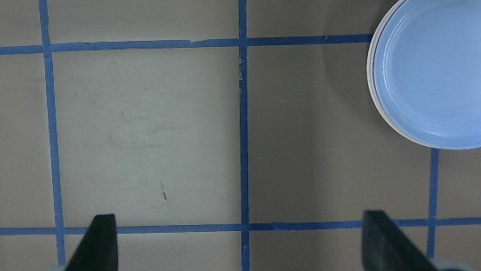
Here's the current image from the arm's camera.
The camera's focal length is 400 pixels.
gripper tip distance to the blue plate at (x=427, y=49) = 16.6 inches
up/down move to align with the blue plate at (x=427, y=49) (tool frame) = up 2.1 inches
